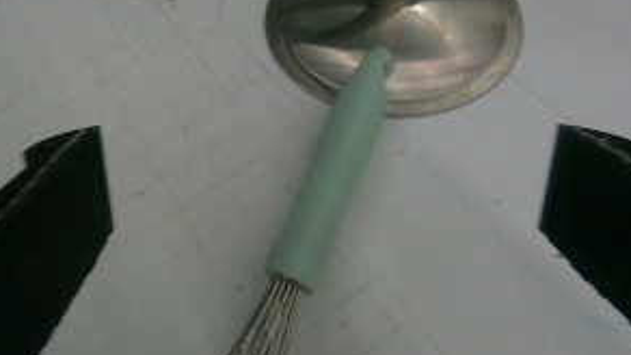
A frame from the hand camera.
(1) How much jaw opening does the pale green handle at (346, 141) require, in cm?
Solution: About 2.0 cm across.
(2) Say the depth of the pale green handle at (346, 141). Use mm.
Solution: Maybe 206 mm.
